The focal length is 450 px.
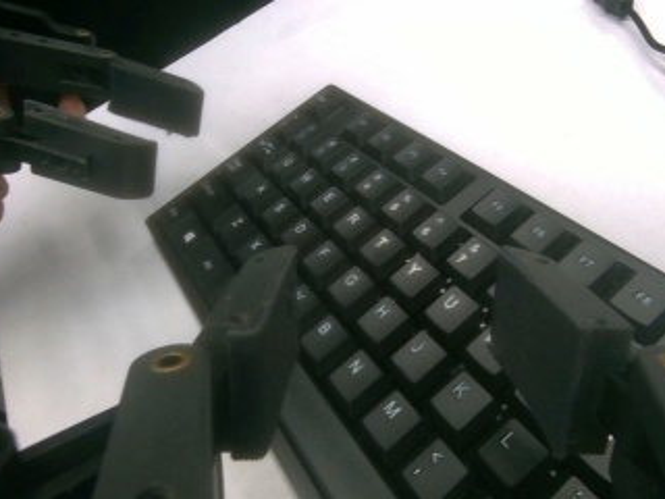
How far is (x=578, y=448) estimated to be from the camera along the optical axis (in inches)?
2.80

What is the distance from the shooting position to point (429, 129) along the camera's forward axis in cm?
23.6

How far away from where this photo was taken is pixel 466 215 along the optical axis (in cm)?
17.0

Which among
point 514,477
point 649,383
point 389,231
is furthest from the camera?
point 389,231

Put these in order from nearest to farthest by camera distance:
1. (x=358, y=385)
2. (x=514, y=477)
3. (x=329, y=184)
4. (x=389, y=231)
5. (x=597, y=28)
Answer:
1. (x=514, y=477)
2. (x=358, y=385)
3. (x=389, y=231)
4. (x=329, y=184)
5. (x=597, y=28)

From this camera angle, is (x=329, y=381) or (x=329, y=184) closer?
(x=329, y=381)

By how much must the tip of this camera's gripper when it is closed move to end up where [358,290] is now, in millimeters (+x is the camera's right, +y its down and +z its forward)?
(-5, 8, 52)

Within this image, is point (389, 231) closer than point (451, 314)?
No

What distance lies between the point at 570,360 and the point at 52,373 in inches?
8.91

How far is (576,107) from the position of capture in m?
0.214

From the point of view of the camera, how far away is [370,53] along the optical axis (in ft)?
0.987

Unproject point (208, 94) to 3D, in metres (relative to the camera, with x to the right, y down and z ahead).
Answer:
(-0.089, -0.113, 0.333)

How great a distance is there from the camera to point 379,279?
167mm

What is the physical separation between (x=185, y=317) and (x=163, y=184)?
106mm

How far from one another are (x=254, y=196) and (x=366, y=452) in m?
0.126

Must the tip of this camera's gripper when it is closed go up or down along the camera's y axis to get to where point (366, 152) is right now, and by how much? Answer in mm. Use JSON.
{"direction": "up", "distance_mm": 52}

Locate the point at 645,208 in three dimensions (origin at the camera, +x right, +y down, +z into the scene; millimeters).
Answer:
(123, -16, 170)

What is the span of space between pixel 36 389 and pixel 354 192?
17.1cm

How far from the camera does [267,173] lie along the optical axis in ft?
0.749

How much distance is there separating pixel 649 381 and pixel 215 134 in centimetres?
28.3

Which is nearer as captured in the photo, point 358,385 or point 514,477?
point 514,477

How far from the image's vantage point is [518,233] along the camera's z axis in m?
0.154

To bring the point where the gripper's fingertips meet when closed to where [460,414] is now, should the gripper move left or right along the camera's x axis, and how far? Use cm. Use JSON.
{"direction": "right", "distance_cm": 2.2}

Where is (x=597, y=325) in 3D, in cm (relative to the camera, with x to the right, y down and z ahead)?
(4.1, 1.2, 6.7)

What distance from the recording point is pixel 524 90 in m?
0.232

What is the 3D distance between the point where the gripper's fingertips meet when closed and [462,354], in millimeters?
46

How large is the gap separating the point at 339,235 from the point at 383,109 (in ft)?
0.361
